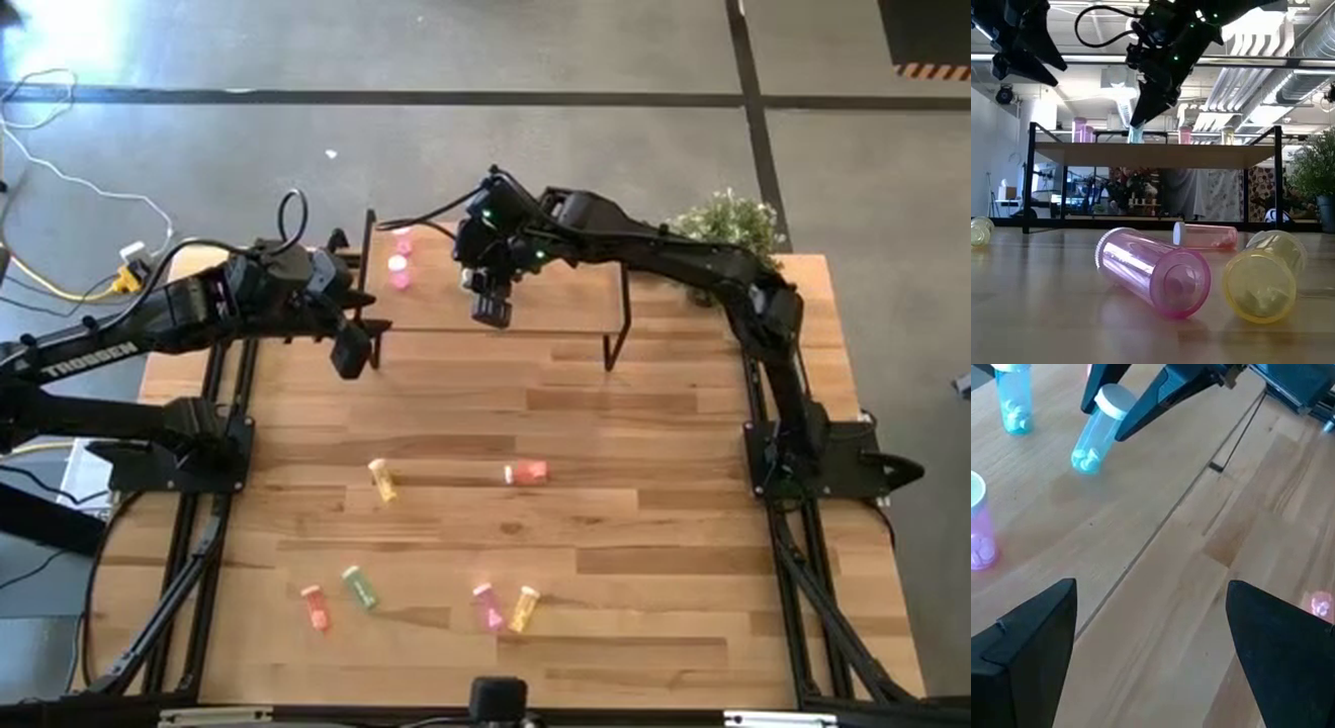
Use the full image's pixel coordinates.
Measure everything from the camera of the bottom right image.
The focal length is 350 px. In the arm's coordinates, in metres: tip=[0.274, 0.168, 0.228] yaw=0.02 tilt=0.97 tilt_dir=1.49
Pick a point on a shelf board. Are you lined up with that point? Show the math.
Shelf board: pixel (1049, 555)
Where the gripper would land if it went straight down: (1100, 716)
Gap right in the picture ≈ -0.046 m
Gap up in the picture ≈ 0.069 m
Picture right, in the arm's axes = (cos(yaw), sin(yaw)) = (cos(0.02), sin(0.02)) = (1.000, 0.020)
Picture up, in the arm's axes = (-sin(yaw), cos(yaw)) = (-0.020, 1.000)
Move = gap right × picture right + gap up × picture up = -0.046 × (1.000, 0.020) + 0.069 × (-0.020, 1.000) = (-0.047, 0.068) m
New position = tip + move = (0.274, 0.168) + (-0.047, 0.068) = (0.227, 0.236) m
Length of the move = √((-0.047)² + 0.068²) = 0.083 m
Lined up (within 0.02 m)? 0.083 ≥ 0.02, so no
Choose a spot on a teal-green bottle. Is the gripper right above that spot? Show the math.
Teal-green bottle: pixel (1010, 387)
Where the gripper would land if it went straight down: (1100, 716)
Gap right in the picture ≈ -0.084 m
Gap up in the picture ≈ 0.175 m
Picture right, in the arm's axes = (cos(yaw), sin(yaw)) = (cos(0.02), sin(0.02)) = (1.000, 0.020)
Picture up, in the arm's axes = (-sin(yaw), cos(yaw)) = (-0.020, 1.000)
Move = gap right × picture right + gap up × picture up = -0.084 × (1.000, 0.020) + 0.175 × (-0.020, 1.000) = (-0.088, 0.173) m
New position = tip + move = (0.274, 0.168) + (-0.088, 0.173) = (0.186, 0.341) m
Length of the move = √((-0.088)² + 0.173²) = 0.194 m
Lined up (within 0.02 m)? 0.194 ≥ 0.02, so no
